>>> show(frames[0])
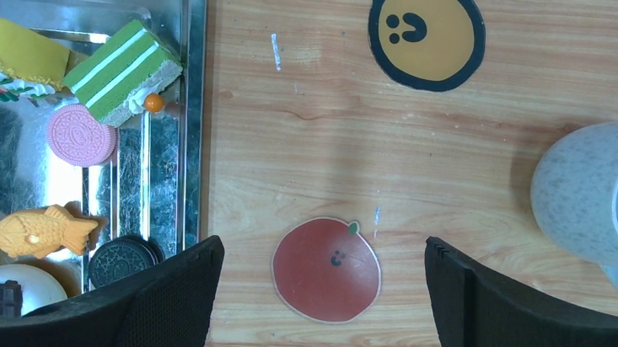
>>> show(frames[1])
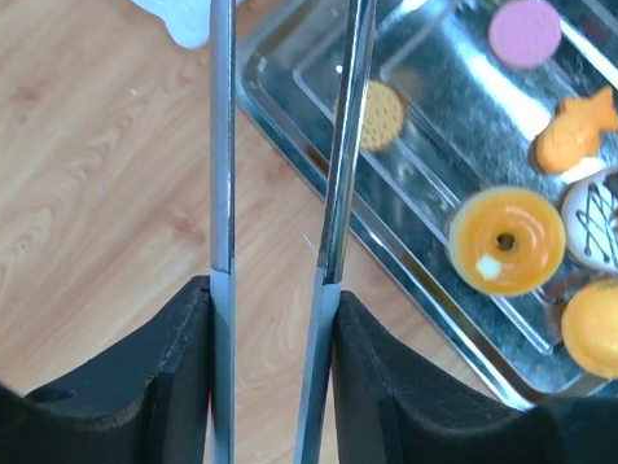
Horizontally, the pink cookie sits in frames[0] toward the left.
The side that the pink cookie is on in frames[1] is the right.
